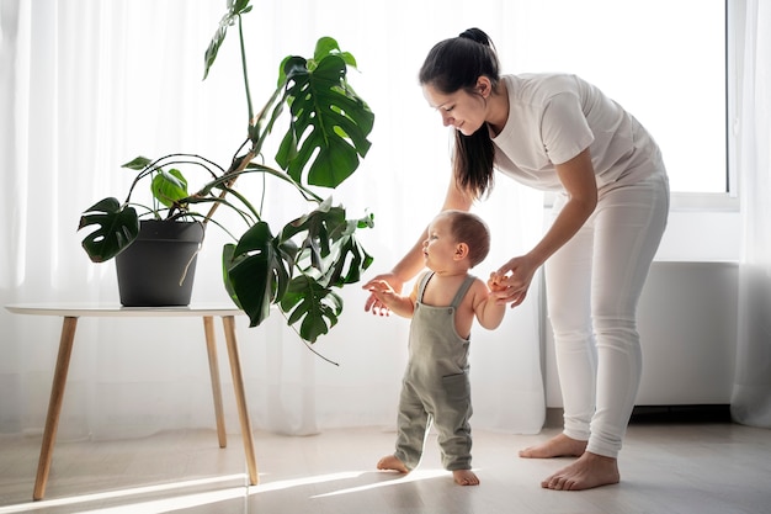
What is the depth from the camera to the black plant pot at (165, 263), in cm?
176.5
